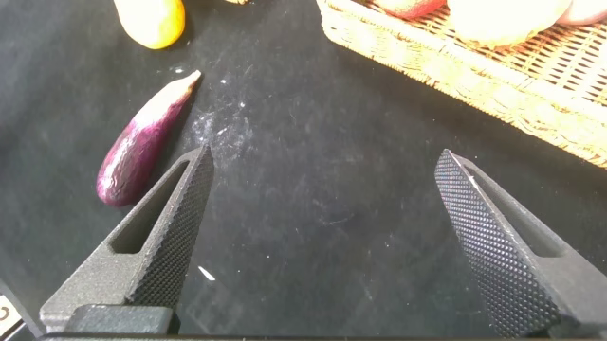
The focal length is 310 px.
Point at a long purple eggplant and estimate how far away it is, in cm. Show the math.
Position in the image: (131, 156)
Edge pixels: (110, 204), (168, 84)
Apparent span = √((168 - 110)² + (204 - 84)²) = 133 px
Physical span ≈ 14.3 cm
Distance = focal length × physical span / apparent span = 310 × 14.3 / 133 = 33.3 cm
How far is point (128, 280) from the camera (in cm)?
6.9
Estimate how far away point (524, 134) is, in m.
0.245
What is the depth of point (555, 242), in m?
0.081
